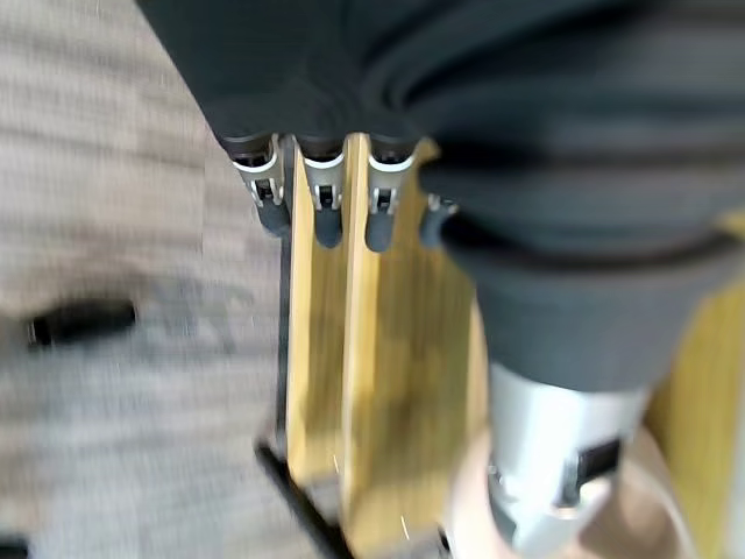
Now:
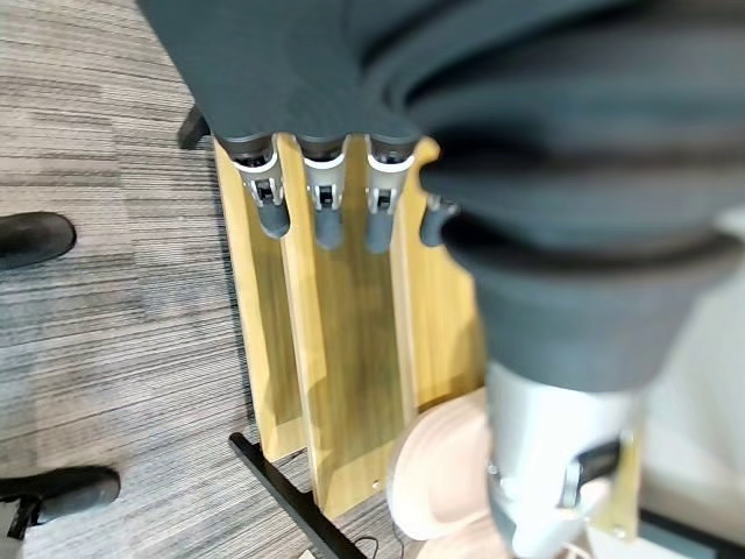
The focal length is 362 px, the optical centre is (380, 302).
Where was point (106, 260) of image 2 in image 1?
[176, 248]
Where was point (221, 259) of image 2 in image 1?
[279, 263]
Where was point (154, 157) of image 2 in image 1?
hidden
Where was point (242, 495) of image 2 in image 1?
[257, 510]
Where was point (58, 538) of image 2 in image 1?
[72, 518]
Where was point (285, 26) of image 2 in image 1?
on the gripper
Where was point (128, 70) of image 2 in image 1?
hidden
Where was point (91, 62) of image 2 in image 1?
hidden
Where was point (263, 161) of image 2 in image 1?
on the gripper
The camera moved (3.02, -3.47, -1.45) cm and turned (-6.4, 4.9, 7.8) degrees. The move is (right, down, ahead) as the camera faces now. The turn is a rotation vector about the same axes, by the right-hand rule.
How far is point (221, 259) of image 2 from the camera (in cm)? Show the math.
Same point in image 1: (279, 263)
Lens distortion: small
Corrected for the turn = (279, 263) rotated by (6.4, -4.9, -7.8) degrees = (235, 237)
Shift in y = 237 - 259 = -22 px
Pixels from centre = 237 - 302 = -65 px
Depth = (focal length * move down - pixels from centre * move ahead) / shift = (362 * (-3.47) - (-65) * (-1.45)) / (-22) = (-1256.14 - 94.25) / (-22) = -1350.39 / (-22) = 61.4 cm
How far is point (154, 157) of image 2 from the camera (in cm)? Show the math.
Same point in image 1: hidden, so can't triangulate
Depth by eye ~ 54.9 cm
